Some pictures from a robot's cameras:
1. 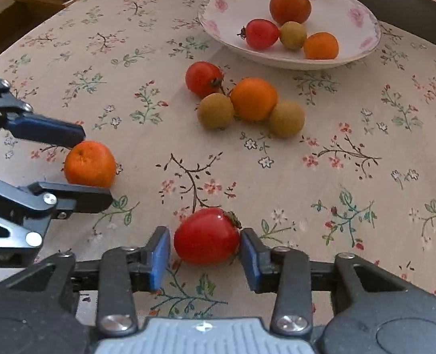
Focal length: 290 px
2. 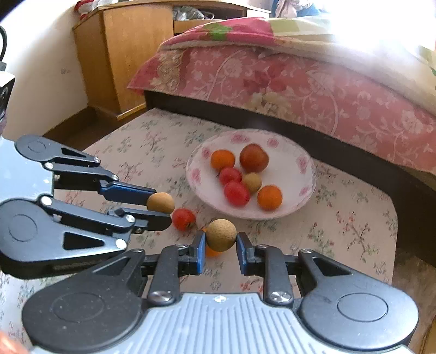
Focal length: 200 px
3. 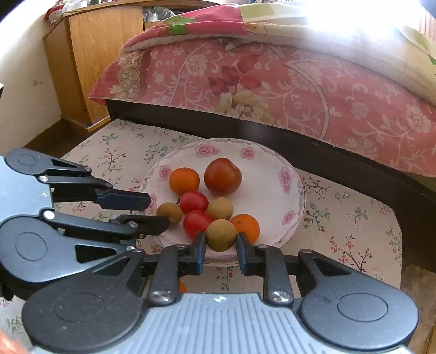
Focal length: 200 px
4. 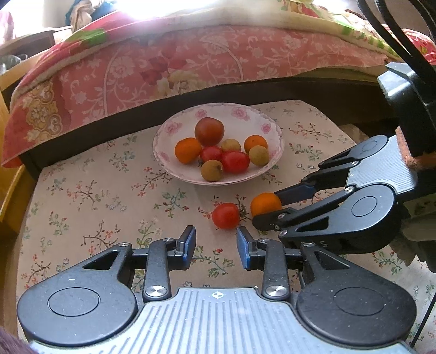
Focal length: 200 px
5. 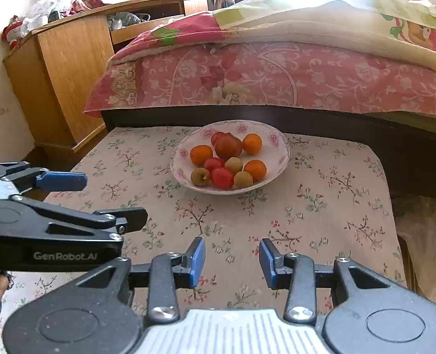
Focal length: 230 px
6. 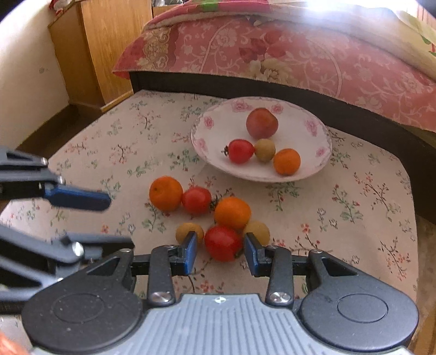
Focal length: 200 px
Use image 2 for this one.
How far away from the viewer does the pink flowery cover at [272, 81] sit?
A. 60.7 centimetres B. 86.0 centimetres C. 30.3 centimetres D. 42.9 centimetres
C
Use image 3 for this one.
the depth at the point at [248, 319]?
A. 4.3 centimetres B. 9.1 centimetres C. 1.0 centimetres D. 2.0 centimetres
A
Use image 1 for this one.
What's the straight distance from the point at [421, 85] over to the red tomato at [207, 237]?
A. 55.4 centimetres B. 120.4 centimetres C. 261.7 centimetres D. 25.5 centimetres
D
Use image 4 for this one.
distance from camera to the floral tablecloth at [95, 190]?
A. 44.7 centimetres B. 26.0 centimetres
B
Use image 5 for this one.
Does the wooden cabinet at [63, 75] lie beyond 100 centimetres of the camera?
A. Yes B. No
B
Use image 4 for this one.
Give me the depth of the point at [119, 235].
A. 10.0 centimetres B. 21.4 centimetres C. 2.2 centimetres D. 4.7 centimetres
B
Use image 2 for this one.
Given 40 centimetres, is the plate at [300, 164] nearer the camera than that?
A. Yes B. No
A
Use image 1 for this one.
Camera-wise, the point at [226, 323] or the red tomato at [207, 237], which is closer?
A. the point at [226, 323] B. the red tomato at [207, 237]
A
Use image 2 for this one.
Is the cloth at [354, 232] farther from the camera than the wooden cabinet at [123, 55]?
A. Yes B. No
B
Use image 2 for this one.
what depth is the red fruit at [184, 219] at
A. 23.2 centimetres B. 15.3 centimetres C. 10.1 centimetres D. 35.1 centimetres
A
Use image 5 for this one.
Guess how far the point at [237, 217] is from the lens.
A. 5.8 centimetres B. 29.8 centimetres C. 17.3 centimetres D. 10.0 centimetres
B
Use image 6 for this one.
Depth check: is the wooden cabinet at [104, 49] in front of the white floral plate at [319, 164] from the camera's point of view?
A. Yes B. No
B
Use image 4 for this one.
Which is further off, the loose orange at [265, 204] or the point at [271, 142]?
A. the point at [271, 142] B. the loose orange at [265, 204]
A
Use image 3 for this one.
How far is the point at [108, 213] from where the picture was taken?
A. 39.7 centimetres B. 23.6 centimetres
B
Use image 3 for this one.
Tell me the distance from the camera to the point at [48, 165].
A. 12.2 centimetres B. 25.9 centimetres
A
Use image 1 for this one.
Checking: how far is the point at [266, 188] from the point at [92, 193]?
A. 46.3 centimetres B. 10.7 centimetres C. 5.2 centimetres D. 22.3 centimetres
B
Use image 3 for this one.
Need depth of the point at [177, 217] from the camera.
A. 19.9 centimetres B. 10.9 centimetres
A
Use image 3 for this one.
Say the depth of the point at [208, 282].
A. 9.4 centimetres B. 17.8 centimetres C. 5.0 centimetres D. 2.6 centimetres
B
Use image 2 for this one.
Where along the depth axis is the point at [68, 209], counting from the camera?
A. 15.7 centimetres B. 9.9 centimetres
B
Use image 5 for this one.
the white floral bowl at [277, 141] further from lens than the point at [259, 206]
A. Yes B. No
A
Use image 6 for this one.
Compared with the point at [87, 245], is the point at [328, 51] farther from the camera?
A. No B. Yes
B
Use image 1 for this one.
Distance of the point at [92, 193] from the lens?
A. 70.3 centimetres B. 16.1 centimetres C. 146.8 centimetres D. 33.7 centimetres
B
